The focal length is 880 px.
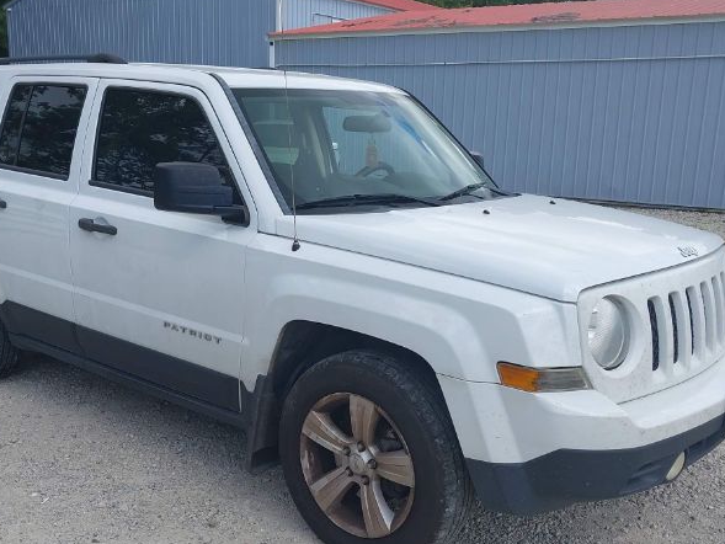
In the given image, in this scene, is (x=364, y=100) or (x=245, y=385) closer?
(x=245, y=385)

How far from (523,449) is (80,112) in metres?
2.92

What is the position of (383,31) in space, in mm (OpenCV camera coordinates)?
(388, -4611, 17177)

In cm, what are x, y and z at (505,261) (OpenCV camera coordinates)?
(50, -4, 317)

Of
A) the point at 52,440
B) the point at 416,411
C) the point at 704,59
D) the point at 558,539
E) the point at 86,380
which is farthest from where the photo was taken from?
the point at 704,59

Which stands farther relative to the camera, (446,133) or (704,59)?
(704,59)

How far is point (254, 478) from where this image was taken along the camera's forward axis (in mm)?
4309

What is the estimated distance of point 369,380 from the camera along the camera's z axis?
10.8 feet

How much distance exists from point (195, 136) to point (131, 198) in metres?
0.46

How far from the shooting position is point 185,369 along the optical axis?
4068 mm

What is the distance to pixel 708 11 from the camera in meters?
14.5

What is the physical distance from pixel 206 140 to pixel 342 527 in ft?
5.95

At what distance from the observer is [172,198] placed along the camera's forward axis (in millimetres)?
3569

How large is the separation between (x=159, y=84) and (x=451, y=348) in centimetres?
210

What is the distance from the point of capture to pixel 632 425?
119 inches

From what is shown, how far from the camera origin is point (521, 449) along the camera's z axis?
9.94ft

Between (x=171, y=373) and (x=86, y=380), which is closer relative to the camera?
(x=171, y=373)

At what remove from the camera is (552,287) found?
3021 millimetres

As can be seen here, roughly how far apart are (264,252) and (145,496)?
1.34m

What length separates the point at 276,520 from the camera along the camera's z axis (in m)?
3.88

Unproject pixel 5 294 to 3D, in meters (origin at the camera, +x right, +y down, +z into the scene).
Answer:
(-2.08, 0.13, 5.03)

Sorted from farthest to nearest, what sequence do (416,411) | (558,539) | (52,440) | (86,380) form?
1. (86,380)
2. (52,440)
3. (558,539)
4. (416,411)

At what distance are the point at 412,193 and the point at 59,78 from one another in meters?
2.11
